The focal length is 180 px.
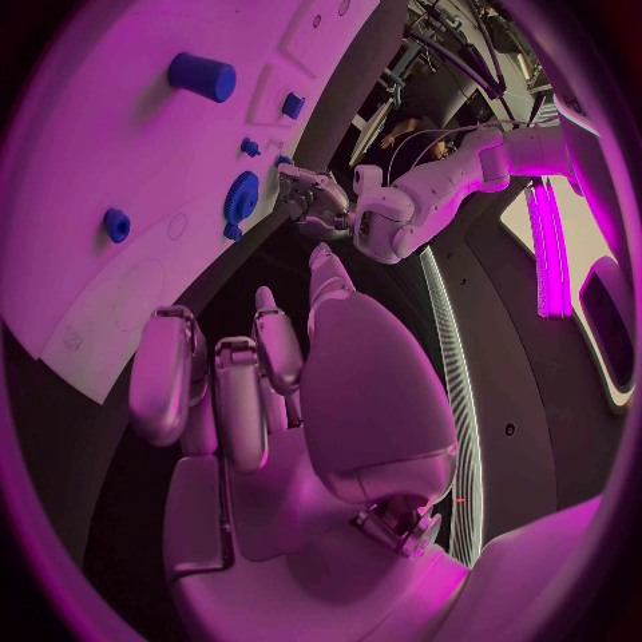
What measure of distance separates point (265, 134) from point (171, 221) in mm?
138

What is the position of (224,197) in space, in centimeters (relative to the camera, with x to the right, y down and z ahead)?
(-10.8, -11.6, 17.8)

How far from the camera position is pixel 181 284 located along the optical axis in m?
0.187

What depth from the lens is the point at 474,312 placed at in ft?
4.609

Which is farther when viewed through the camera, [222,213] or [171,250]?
[222,213]

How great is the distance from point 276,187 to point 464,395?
1622 millimetres

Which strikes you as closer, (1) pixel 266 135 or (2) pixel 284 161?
(1) pixel 266 135

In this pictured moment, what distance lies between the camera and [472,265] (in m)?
1.630

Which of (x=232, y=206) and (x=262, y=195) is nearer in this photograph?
(x=232, y=206)

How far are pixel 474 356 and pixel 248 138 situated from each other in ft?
6.110

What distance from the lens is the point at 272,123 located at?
0.157m

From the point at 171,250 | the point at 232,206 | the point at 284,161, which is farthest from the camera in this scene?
the point at 284,161

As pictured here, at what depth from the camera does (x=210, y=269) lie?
26.5cm

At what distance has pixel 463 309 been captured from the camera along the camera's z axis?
1.529 m

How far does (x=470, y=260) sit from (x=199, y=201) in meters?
2.581

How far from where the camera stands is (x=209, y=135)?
3.98 inches

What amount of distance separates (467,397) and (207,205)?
169.4 cm

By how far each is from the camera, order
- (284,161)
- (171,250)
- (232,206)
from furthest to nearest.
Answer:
(284,161)
(232,206)
(171,250)

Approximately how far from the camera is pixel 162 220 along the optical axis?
0.108 m

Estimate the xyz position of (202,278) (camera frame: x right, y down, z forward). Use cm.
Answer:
(-18.0, -5.3, 25.3)

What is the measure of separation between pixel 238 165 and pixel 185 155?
88 mm

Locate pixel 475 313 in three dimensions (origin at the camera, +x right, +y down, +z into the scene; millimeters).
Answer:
(1585, -55, 1383)

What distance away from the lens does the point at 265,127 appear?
16.2cm
